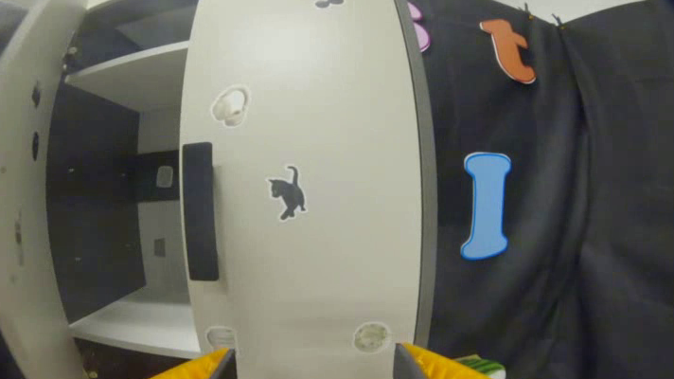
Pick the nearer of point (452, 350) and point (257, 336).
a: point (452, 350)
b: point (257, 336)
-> b
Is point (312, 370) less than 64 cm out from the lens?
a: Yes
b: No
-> a
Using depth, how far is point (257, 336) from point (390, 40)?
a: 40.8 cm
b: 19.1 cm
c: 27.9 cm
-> a
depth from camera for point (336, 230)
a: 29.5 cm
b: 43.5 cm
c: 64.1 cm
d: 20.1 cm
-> a
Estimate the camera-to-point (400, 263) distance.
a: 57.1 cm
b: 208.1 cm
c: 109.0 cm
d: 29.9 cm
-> d
